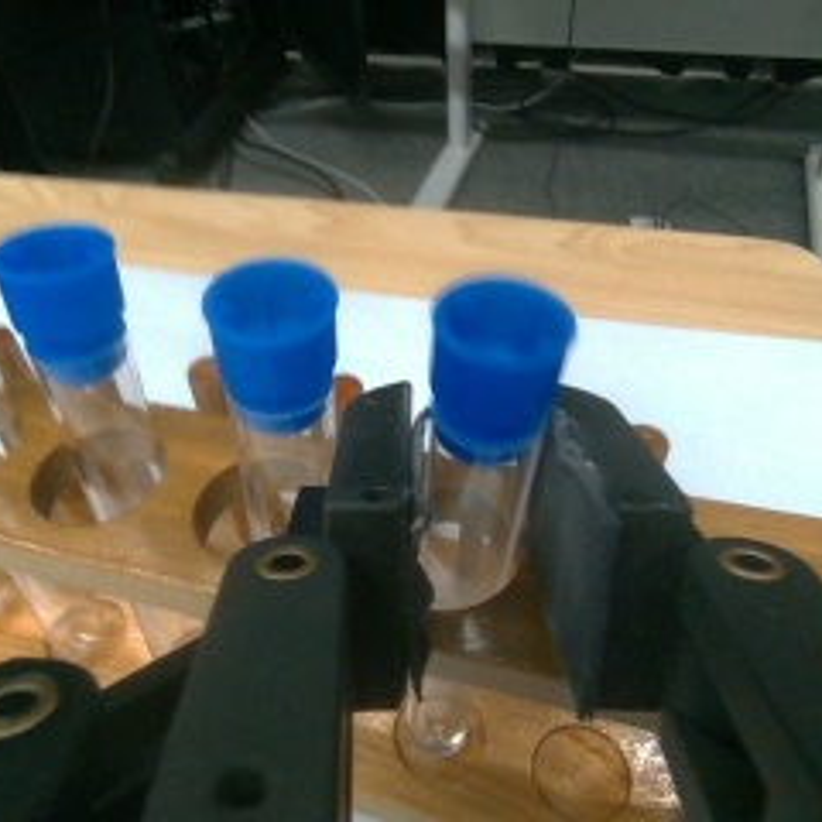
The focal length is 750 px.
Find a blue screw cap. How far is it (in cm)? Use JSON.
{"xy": [56, 265], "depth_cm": 10.5}
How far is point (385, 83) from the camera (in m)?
1.993
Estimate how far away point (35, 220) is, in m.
0.398
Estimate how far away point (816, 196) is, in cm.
141.3
